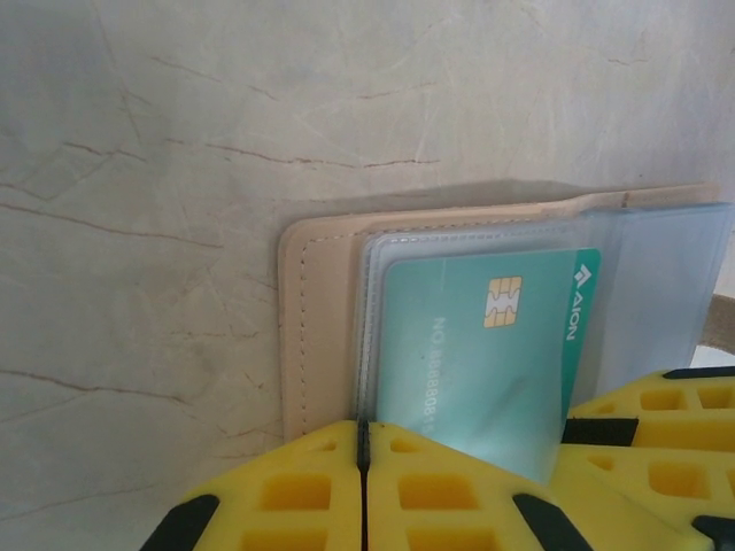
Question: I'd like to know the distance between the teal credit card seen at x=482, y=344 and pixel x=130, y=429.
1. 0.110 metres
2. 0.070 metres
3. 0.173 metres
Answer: 2.

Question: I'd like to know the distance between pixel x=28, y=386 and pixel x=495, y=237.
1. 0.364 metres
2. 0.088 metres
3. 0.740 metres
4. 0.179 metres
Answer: 2.

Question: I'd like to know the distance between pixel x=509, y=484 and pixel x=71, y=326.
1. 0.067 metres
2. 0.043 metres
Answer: 1.

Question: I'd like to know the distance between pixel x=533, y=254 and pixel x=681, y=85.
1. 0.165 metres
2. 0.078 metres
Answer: 2.

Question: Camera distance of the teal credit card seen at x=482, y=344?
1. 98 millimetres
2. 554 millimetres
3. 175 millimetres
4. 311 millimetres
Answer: 1.

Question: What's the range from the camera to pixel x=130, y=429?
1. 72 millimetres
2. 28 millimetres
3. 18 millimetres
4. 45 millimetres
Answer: 1.

